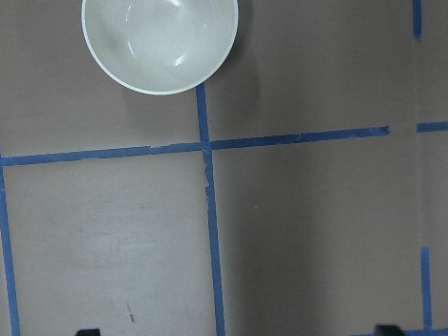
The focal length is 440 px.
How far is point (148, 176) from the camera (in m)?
0.507
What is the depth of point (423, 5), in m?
0.485
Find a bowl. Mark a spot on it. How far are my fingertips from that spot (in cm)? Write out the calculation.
Where the fingertips would meet: at (234, 335), depth ~ 16.0 cm
Bowl: at (160, 6), depth ~ 48.9 cm
Ahead = object depth - fingertip depth = 48.9 - 16.0 = 32.9 cm
Right of the fingertips ~ -5.7 cm
Down from the fingertips ~ -24.5 cm
Total distance = sqrt(ahead**2 + right**2 + down**2) = sqrt(32.9**2 + (-5.7)**2 + (-24.5)**2) = 41.4 cm
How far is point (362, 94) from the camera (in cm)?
49.5
